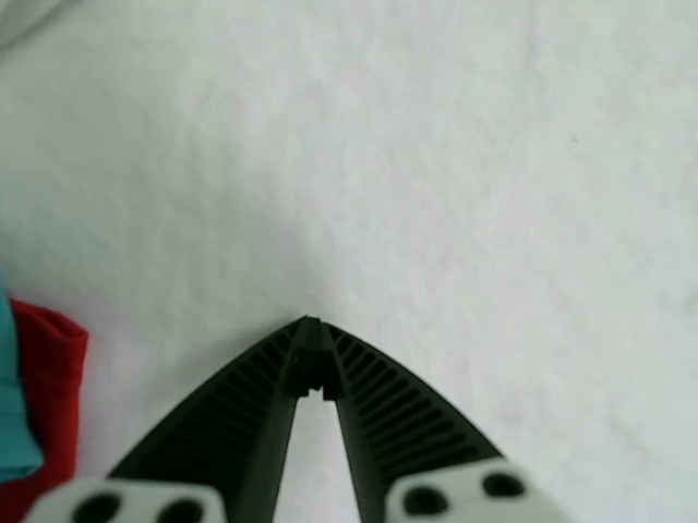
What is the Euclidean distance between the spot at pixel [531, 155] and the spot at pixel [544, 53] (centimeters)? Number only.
2.6
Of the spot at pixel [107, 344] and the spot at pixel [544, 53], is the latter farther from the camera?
no
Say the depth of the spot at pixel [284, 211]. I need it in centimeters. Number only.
14.0
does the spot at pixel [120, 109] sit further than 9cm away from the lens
yes
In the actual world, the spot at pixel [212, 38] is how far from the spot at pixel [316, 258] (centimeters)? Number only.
6.6
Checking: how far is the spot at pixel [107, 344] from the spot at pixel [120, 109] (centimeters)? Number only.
6.9
